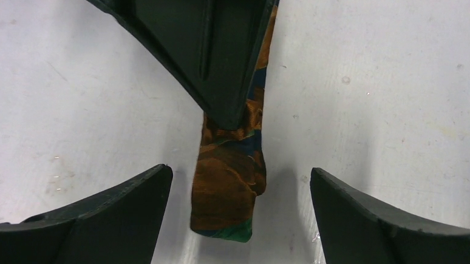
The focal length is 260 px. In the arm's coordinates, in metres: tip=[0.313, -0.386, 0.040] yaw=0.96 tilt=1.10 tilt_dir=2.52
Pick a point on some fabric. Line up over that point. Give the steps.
Fabric: at (229, 182)
Going straight down, the gripper lands at: (239, 172)
Error right in the picture ≈ -0.004 m
Error up in the picture ≈ -0.006 m
Picture right, in the arm's axes = (cos(yaw), sin(yaw)) = (cos(0.96), sin(0.96)) = (0.574, 0.819)
Picture up, in the arm's axes = (-sin(yaw), cos(yaw)) = (-0.819, 0.574)
Move = error right × picture right + error up × picture up = -0.004 × (0.574, 0.819) + (-0.006) × (-0.819, 0.574) = (0.003, -0.007) m
Target = tip + move = (0.313, -0.386) + (0.003, -0.007) = (0.316, -0.393) m
Distance to move = √(0.003² + (-0.007)²) = 0.008 m
Lined up before moving (within 0.02 m)? 0.008 < 0.02, so yes
